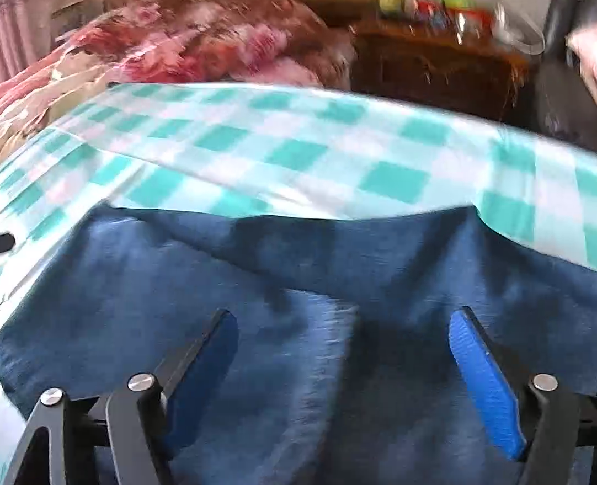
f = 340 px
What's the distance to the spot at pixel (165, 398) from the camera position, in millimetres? 70 mm
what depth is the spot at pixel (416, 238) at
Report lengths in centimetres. 23.1 cm
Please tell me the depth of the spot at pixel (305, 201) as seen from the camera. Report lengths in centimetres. 30.7 cm
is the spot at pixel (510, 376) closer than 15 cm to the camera yes
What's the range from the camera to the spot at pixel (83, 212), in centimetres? 34.1 cm
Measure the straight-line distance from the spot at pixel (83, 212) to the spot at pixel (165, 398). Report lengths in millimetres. 356 mm
